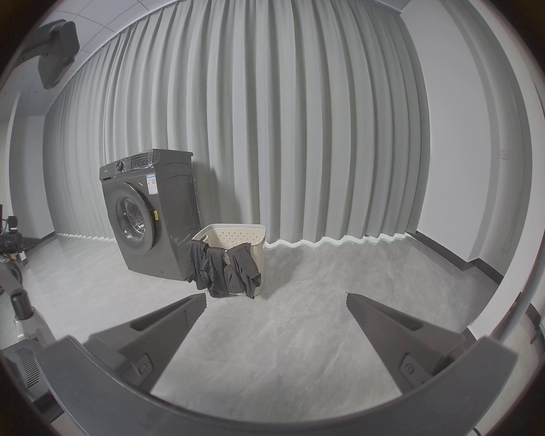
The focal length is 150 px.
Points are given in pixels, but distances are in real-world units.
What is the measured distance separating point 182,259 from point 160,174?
54.2cm

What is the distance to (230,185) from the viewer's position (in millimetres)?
1248

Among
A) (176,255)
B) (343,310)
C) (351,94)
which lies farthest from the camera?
(351,94)

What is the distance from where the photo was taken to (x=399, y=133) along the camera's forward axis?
1.038 meters

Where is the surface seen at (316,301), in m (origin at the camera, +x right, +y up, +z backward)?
(0.241, -0.463, -0.752)

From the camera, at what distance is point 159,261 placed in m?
0.840

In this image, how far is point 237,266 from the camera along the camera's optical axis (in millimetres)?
677

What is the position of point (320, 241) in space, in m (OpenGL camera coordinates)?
(0.459, -0.225, -1.398)

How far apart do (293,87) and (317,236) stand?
1.264m

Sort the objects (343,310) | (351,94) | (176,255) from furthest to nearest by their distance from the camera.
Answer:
(351,94) > (176,255) > (343,310)

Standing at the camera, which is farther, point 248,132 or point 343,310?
point 248,132

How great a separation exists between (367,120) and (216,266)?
154.4 centimetres

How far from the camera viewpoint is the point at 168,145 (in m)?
1.119

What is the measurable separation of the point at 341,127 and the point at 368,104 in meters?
0.353

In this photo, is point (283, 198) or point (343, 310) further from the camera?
point (283, 198)

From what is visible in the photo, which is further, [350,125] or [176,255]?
[350,125]

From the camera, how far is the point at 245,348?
20.15 inches

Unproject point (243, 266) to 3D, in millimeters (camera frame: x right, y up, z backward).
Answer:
(-133, -221, -664)

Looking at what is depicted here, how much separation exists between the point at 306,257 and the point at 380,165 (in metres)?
1.058

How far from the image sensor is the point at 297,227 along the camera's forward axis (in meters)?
1.329

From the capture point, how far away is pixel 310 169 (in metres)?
1.193

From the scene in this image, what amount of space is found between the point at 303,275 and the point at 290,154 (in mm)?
908

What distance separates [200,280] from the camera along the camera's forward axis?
72.1cm
